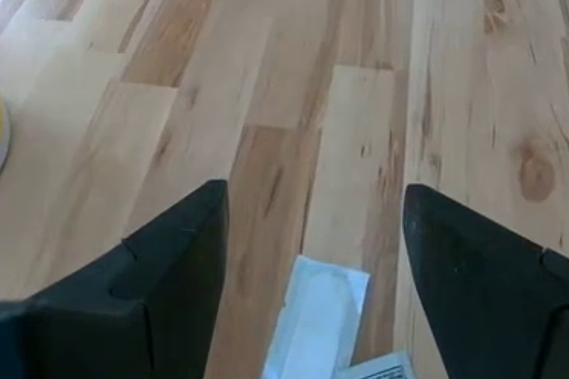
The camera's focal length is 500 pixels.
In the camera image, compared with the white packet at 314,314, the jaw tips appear higher.
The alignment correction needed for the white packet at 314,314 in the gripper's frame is 0.5 centimetres to the right and 9.6 centimetres down.
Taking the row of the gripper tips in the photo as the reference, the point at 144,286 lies below it.
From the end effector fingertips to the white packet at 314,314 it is 12.5 centimetres.
